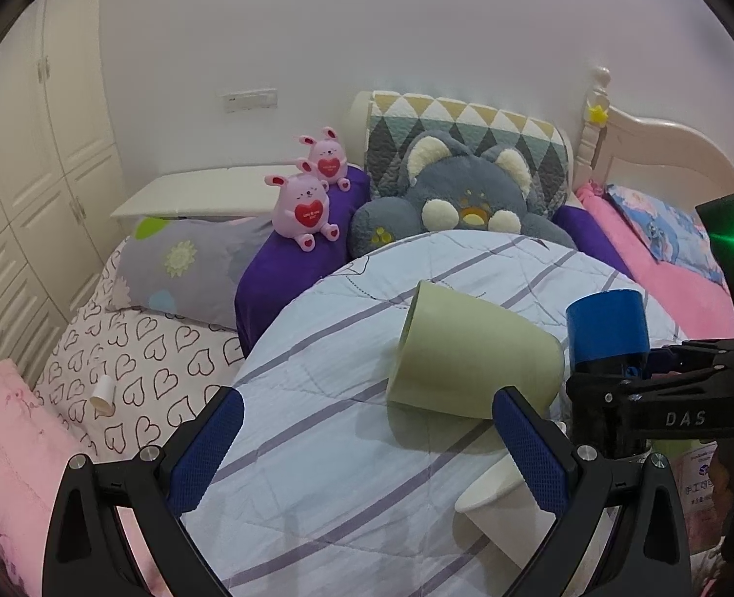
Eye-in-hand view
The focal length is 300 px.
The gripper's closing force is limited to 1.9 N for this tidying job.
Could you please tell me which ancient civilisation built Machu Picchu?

The Inca civilisation.

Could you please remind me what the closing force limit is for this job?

The closing force is limited to 1.9 N.

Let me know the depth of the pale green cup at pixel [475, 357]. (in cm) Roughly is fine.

15 centimetres

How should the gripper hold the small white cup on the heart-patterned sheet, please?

Gently, to avoid crushing it.

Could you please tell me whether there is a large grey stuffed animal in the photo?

Yes, there is.

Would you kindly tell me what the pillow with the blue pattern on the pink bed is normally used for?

It is normally used to support the head while resting or sleeping.

